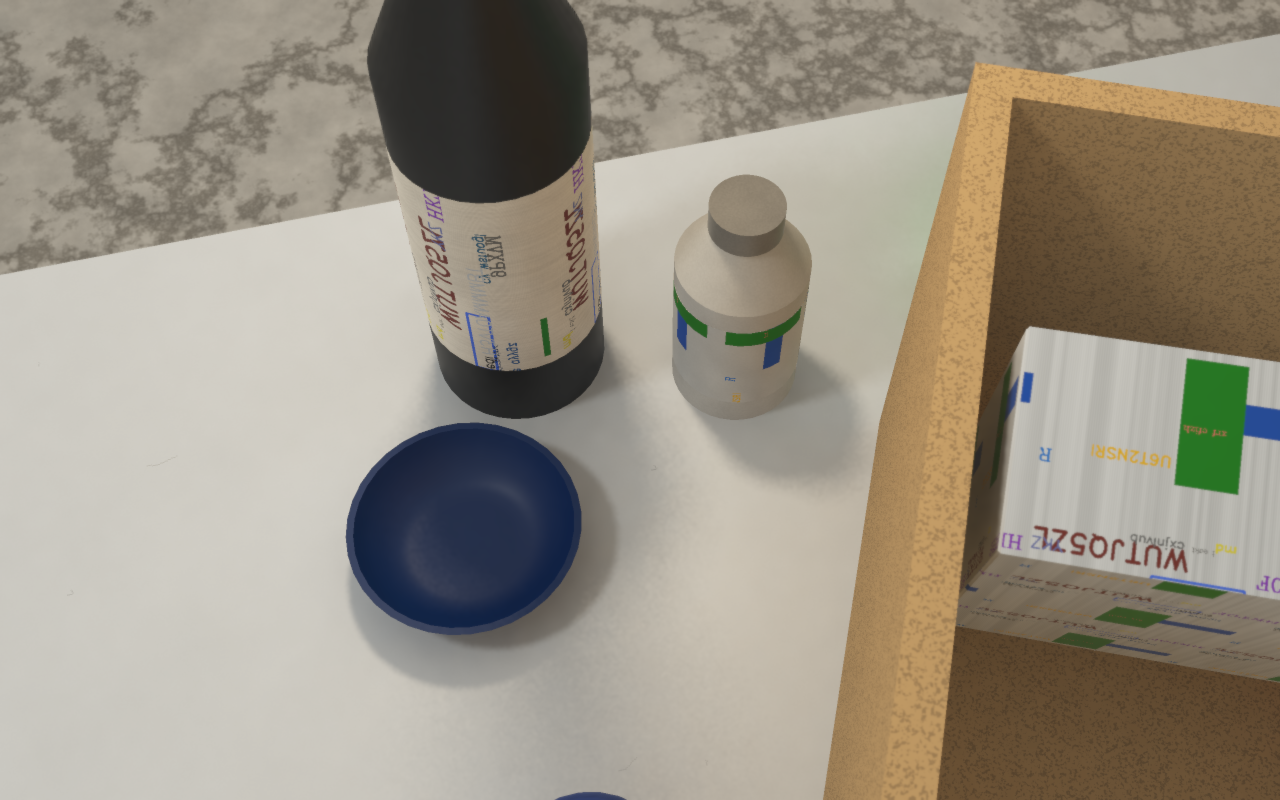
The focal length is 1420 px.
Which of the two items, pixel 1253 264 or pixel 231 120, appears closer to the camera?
pixel 1253 264

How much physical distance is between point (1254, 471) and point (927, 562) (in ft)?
0.290

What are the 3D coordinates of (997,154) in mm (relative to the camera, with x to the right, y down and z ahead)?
(105, -72, 418)

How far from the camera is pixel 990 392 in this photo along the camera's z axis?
0.565m

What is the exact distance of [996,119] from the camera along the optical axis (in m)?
0.425

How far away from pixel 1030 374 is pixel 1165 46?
5.834 feet

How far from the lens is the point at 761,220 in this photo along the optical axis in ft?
1.766

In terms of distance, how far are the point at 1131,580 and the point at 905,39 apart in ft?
5.647

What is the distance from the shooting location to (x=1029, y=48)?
1.966 m

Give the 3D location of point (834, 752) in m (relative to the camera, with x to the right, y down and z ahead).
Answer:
(0.071, 0.129, 0.521)

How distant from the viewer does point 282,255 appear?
2.217 feet

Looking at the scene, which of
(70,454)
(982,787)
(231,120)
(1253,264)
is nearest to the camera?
(1253,264)

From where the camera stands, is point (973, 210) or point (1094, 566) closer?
point (1094, 566)

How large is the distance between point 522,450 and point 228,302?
17.0cm

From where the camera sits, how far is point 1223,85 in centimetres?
72.6

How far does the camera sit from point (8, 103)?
1930mm

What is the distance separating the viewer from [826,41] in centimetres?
197.6
